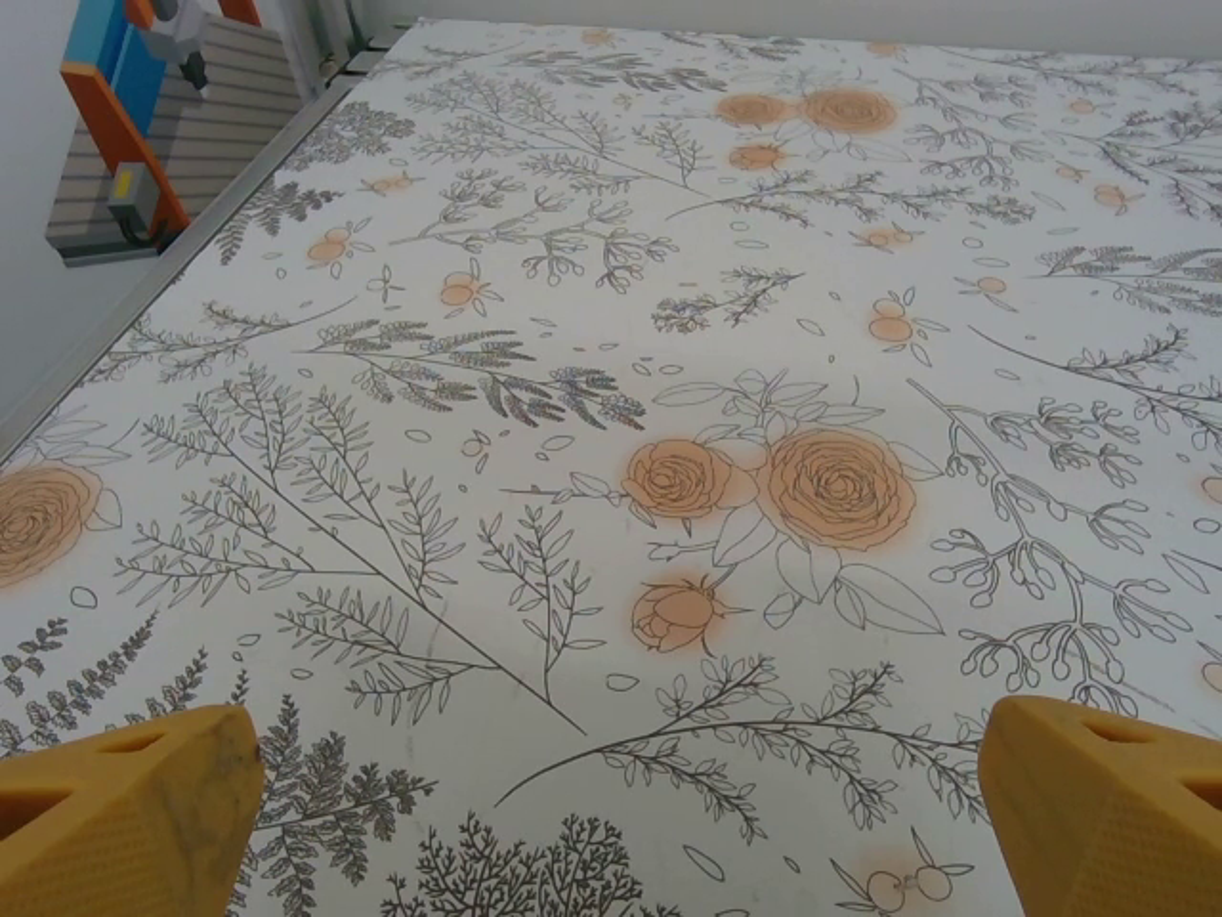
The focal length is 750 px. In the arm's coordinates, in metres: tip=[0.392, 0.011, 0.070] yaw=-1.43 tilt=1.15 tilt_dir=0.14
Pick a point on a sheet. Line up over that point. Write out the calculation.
Sheet: at (655, 421)
Where the gripper would land: (626, 864)
Offset right in the picture: about 0.011 m
Offset up in the picture: about 0.113 m
Picture right, in the arm's axes = (cos(yaw), sin(yaw)) = (cos(-1.43), sin(-1.43)) = (0.140, -0.990)
Picture up, in the arm's axes = (-sin(yaw), cos(yaw)) = (0.990, 0.140)
Move = offset right * picture right + offset up * picture up = 0.011 * (0.140, -0.990) + 0.113 * (0.990, 0.140) = (0.113, 0.005) m
Target = tip + move = (0.392, 0.011) + (0.113, 0.005) = (0.505, 0.016) m
Distance to move = sqrt(0.113^2 + 0.005^2) = 0.113 m
Lined up before the move (within 0.02 m)? 0.113 >= 0.02, so no
